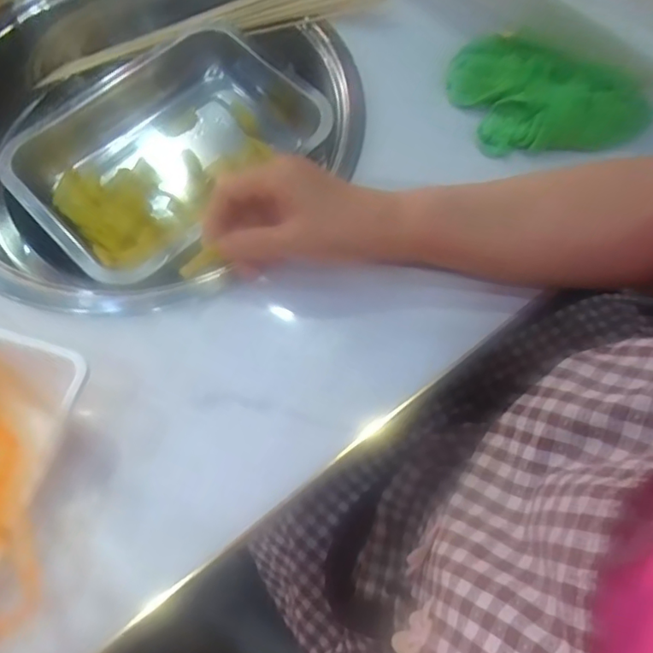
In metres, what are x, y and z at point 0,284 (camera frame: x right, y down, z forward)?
(-0.254, -0.033, 0.438)

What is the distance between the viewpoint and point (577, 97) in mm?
488

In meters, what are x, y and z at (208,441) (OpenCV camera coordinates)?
(-0.083, 0.081, 0.397)

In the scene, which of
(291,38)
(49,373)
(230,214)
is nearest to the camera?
(49,373)

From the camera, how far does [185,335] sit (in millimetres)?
422

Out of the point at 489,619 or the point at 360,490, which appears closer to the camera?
the point at 489,619

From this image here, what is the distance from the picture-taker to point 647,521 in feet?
0.753

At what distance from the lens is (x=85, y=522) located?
1.192 feet

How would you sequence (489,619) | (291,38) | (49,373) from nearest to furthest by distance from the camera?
1. (489,619)
2. (49,373)
3. (291,38)

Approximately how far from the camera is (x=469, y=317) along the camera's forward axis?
431 mm

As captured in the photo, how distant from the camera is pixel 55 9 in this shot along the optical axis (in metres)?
0.574

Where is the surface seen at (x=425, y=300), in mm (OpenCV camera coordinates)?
(75, -20, 434)

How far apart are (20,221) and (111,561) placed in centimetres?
29.1

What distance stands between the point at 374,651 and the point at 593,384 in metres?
0.312

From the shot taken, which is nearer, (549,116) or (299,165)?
(299,165)

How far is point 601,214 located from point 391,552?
0.331 metres

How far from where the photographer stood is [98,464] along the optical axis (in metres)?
0.384

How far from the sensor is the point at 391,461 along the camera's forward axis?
612 millimetres

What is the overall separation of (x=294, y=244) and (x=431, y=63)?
312mm

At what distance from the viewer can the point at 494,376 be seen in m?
0.646

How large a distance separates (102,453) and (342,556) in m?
0.267

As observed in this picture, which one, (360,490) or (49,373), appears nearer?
(49,373)

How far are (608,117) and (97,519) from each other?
0.504 metres
